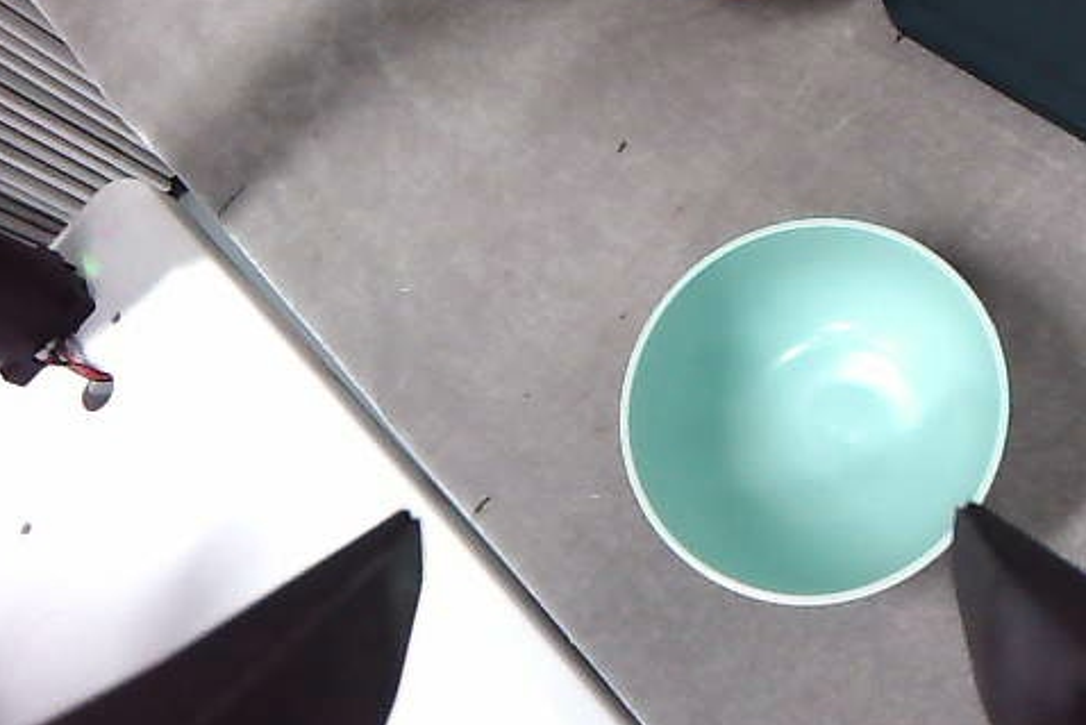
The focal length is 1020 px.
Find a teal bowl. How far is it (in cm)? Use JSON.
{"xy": [816, 398], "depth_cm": 36.4}
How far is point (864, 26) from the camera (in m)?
0.41
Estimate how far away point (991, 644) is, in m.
0.11
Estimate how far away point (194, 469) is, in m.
0.46
